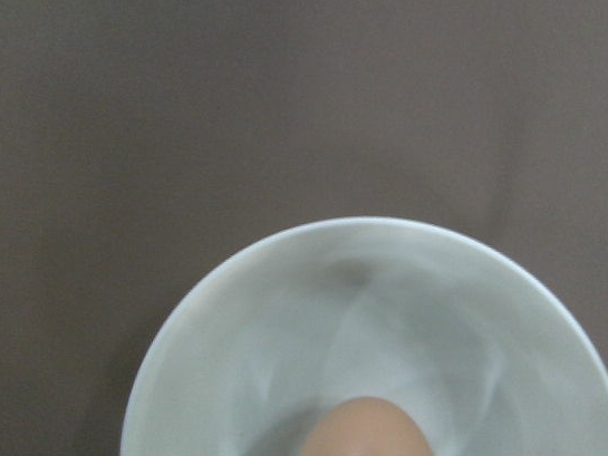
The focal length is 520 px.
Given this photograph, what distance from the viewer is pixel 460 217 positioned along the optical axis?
0.555 feet

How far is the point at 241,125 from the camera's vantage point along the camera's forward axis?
0.585 feet

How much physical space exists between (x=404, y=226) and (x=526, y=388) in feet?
0.195

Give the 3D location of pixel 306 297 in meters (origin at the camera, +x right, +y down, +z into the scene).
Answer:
(0.001, 0.021, 0.156)

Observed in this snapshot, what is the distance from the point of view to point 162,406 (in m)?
0.137

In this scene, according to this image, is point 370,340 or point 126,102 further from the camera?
point 126,102

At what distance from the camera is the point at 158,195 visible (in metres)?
0.179

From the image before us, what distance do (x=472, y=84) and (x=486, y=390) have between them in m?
0.099

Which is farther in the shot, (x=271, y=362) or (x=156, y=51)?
(x=156, y=51)

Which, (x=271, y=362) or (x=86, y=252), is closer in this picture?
(x=271, y=362)

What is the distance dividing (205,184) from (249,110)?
2.9 centimetres

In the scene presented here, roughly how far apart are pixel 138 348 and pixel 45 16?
4.81 inches

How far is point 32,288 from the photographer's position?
0.181m

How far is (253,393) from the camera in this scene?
0.519 ft

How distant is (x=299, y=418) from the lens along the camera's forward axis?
0.532 feet

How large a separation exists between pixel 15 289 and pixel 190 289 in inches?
2.39

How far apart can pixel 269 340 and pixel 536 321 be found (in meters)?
0.076

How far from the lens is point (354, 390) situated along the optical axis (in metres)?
0.161

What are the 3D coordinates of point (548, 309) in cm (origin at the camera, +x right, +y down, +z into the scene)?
(6.0, 2.0, 12.5)

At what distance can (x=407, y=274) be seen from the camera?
14.8 cm

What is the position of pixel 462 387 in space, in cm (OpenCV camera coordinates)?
(4.8, 4.9, 15.6)
